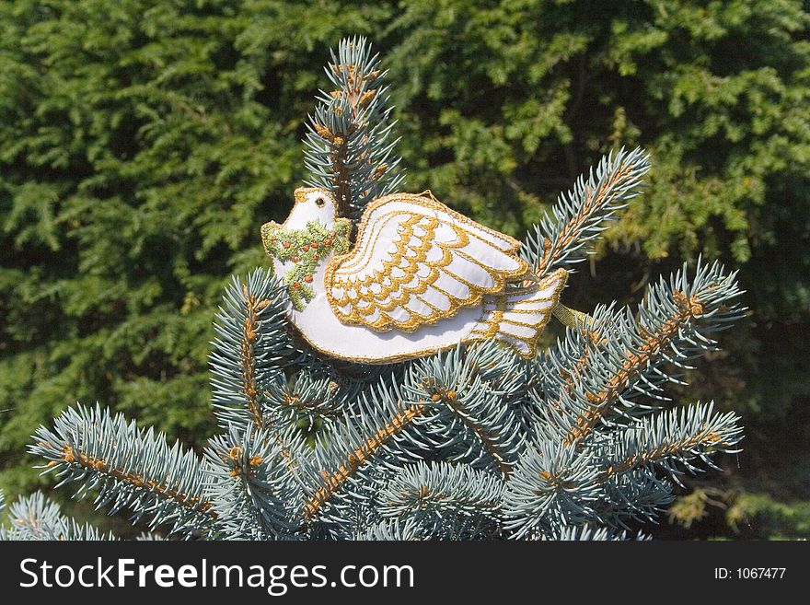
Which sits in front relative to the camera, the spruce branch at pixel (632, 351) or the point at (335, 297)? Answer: spruce branch at pixel (632, 351)
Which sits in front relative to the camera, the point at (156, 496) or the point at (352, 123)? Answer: point at (156, 496)
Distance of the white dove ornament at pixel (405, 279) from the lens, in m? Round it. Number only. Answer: 0.59
